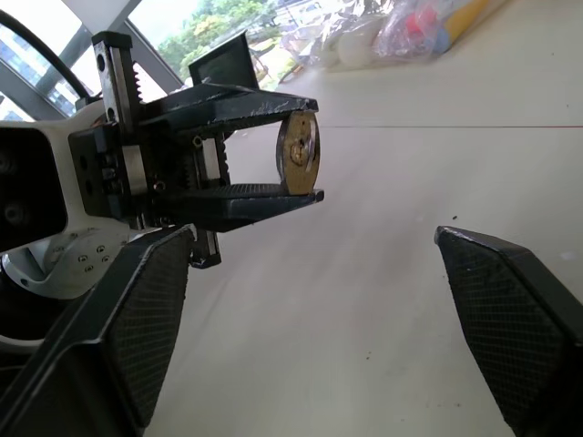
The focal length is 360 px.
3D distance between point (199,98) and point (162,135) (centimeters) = 2.5
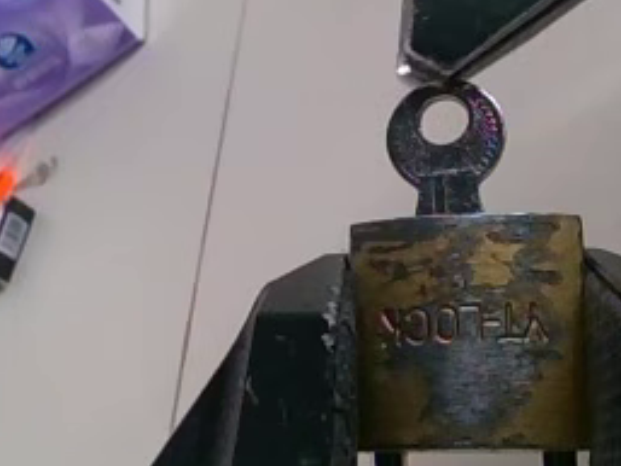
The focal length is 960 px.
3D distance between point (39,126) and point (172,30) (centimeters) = 9.7
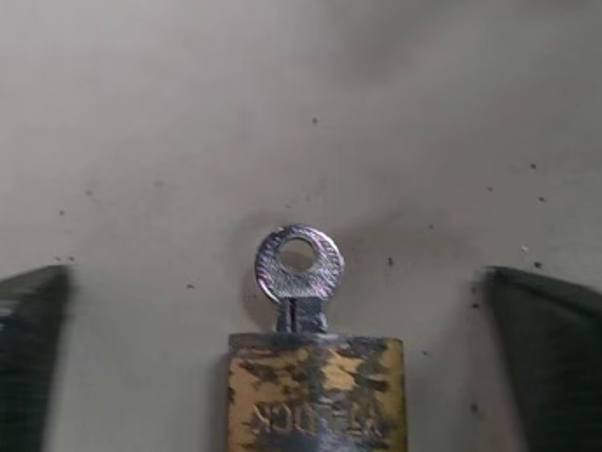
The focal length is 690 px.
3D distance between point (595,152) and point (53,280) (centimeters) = 8.7
